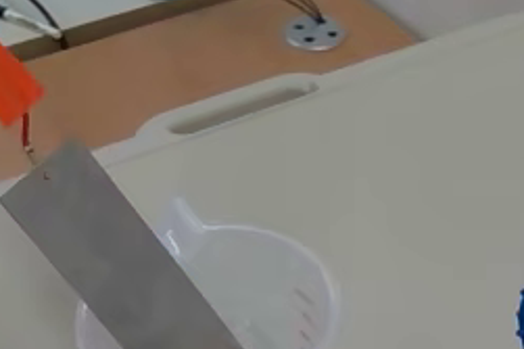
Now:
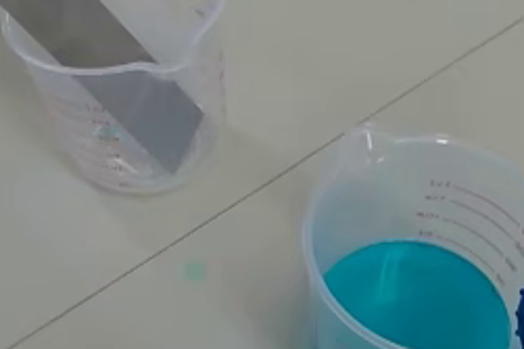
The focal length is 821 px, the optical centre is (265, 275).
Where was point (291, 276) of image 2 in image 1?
out of view
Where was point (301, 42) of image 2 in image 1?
[420, 335]
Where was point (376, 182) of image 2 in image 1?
out of view
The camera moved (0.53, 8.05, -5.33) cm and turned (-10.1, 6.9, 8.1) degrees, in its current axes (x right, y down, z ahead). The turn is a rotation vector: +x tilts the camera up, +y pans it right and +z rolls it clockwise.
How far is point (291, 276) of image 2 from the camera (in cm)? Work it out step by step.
Match in image 1: out of view, so can't triangulate
Estimated depth ≈ 37.6 cm
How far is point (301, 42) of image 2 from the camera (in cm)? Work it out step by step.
Match in image 1: (420, 335)
Lens distortion: small
Without the rotation = (420, 335) rotated by (10.1, -6.9, -8.1) degrees = (317, 175)
Shift in y = 175 - 42 = 133 px
Pixels from centre = 175 - 275 = -100 px
Depth = (focal length · move down - pixels from centre · move ahead) / shift = (821 · 8.05 - (-100) · (-5.33)) / 133 = (6609.05 - 533) / 133 = 6076.05 / 133 = 45.7 cm
